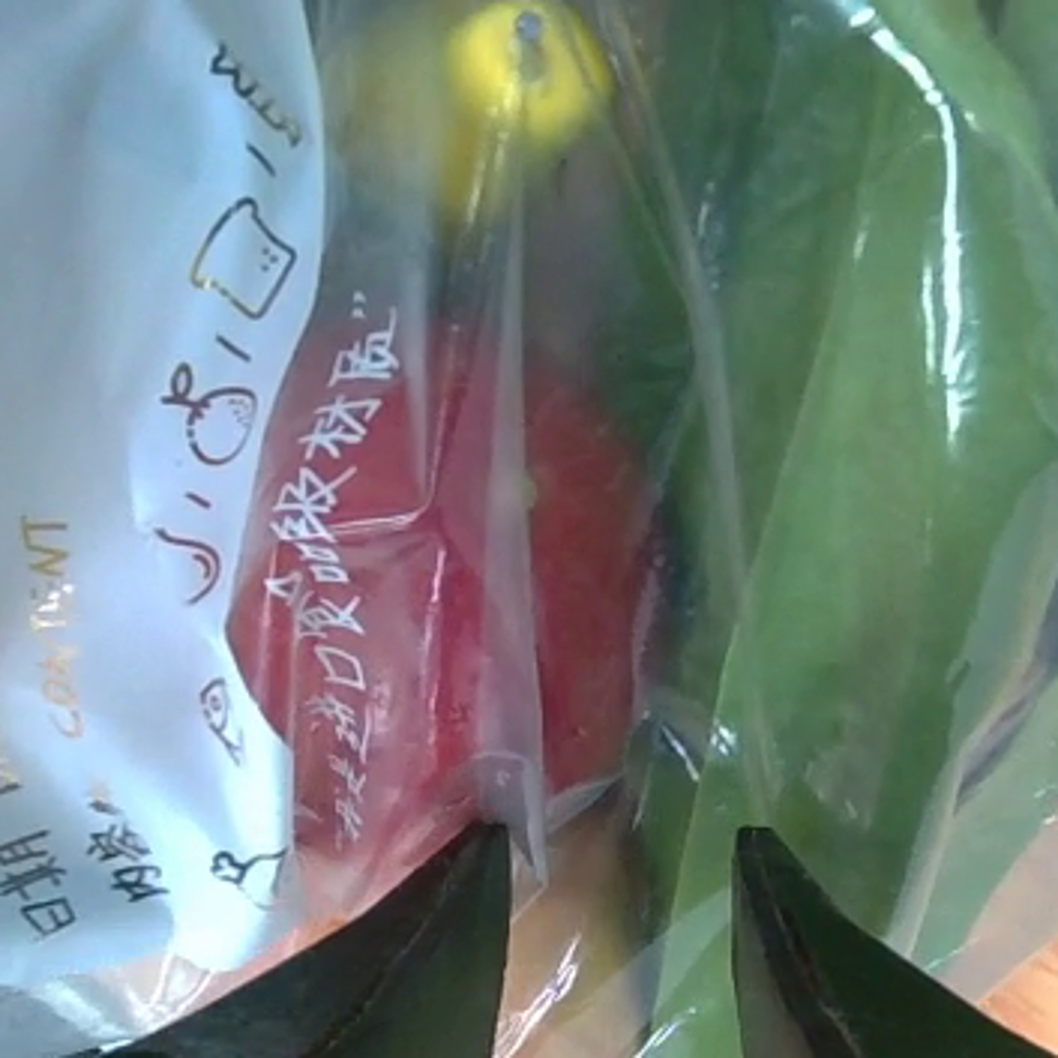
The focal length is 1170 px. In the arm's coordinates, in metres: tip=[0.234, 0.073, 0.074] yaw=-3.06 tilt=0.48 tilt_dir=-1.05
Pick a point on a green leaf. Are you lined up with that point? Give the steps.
Green leaf: pixel (879, 502)
Where the gripper would land: (649, 791)
Gap right in the image ≈ 0.027 m
Gap up in the image ≈ 0.040 m
Image right, in the arm's axes = (cos(yaw), sin(yaw)) = (cos(-3.06), sin(-3.06)) = (-0.997, -0.082)
Image up, in the arm's axes = (-sin(yaw), cos(yaw)) = (0.082, -0.997)
Move = gap right * image right + gap up * image up = 0.027 * (-0.997, -0.082) + 0.040 * (0.082, -0.997) = (-0.024, -0.042) m
Goal = tip + move = (0.234, 0.073) + (-0.024, -0.042) = (0.210, 0.031) m
Length of the move = sqrt((-0.024)^2 + (-0.042)^2) = 0.048 m
Lined up (within 0.02 m)? 0.048 >= 0.02, so no
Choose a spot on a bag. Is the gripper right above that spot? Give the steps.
Bag: pixel (313, 433)
Where the gripper would land: (649, 791)
Gap right in the image ≈ -0.035 m
Gap up in the image ≈ 0.052 m
Image right, in the arm's axes = (cos(yaw), sin(yaw)) = (cos(-3.06), sin(-3.06)) = (-0.997, -0.082)
Image up, in the arm's axes = (-sin(yaw), cos(yaw)) = (0.082, -0.997)
Move = gap right * image right + gap up * image up = -0.035 * (-0.997, -0.082) + 0.052 * (0.082, -0.997) = (0.039, -0.049) m
Goal = tip + move = (0.234, 0.073) + (0.039, -0.049) = (0.273, 0.024) m
Length of the move = sqrt(0.039^2 + (-0.049)^2) = 0.063 m
Lined up (within 0.02 m)? 0.063 >= 0.02, so no
